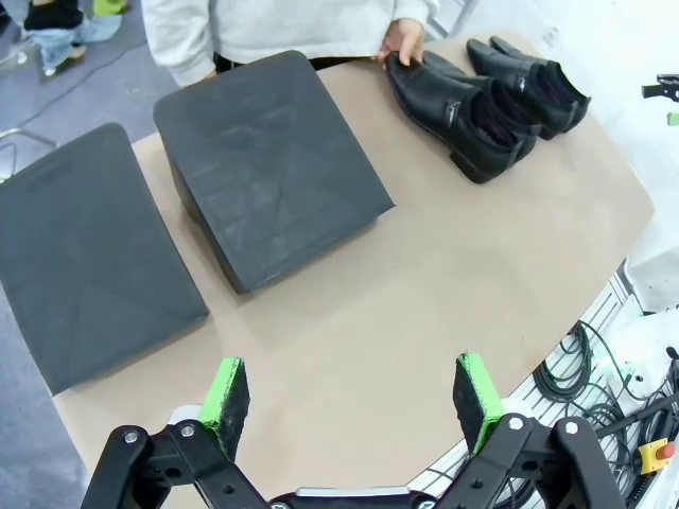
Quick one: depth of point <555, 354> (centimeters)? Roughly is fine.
68 cm.
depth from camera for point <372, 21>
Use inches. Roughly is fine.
22 in, roughly.
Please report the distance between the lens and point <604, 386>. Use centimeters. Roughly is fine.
That's 68 cm.
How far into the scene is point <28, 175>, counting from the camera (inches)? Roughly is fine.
About 13 in.
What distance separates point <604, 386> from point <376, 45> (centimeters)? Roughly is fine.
Looks like 85 cm.
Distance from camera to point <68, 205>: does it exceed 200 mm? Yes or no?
Yes.
